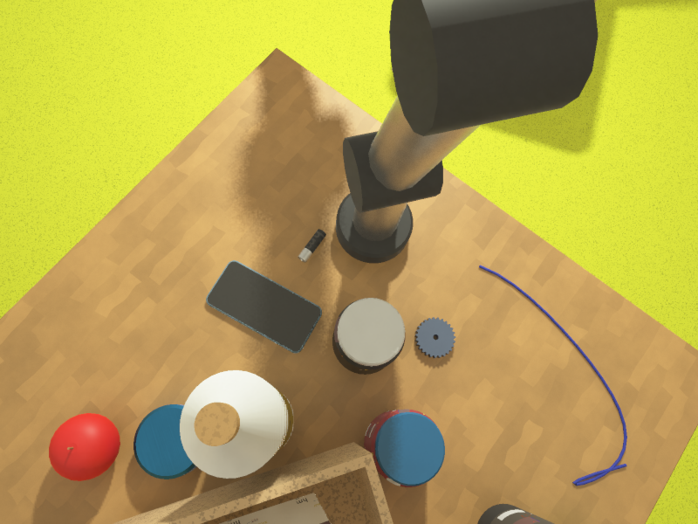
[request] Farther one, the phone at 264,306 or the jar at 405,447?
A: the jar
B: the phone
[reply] B
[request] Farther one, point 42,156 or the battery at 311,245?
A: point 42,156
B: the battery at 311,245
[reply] A
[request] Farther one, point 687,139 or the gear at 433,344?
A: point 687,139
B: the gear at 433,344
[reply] A
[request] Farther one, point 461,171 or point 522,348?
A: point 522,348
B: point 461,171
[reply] B
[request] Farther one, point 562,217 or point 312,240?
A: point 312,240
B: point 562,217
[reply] B
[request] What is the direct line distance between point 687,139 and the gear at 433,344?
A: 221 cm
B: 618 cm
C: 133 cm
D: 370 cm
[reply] C
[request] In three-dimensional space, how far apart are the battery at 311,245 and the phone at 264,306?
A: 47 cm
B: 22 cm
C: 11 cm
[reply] C
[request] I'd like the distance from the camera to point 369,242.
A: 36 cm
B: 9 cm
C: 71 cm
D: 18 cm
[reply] C
